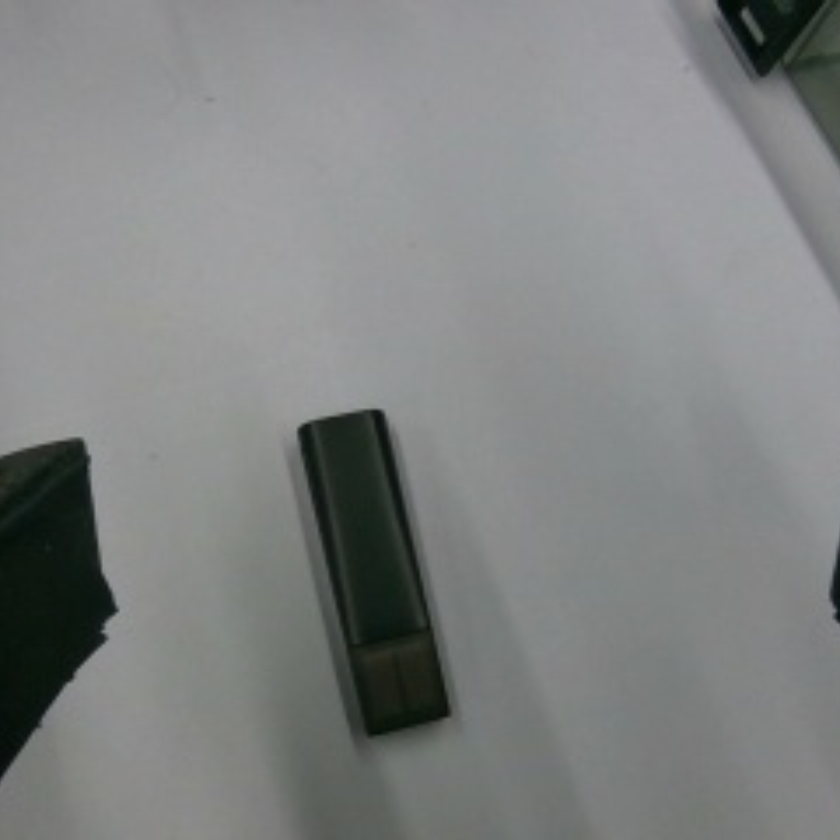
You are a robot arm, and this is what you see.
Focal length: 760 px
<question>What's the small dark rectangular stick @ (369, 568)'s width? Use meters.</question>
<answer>0.017 meters</answer>
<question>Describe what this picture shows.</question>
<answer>A dark stick that looks like a USB drive lies on a plain white surface, with dark gripper parts at the sides and part of another dark object in the top right corner.</answer>
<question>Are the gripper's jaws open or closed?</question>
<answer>Open</answer>
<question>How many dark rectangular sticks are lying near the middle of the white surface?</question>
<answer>There is one dark rectangular stick.</answer>
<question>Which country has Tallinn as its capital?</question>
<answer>Estonia</answer>
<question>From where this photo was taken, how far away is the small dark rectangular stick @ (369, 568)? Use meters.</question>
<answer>0.148 meters</answer>
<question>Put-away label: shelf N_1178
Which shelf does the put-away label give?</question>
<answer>Shelf N_1178</answer>
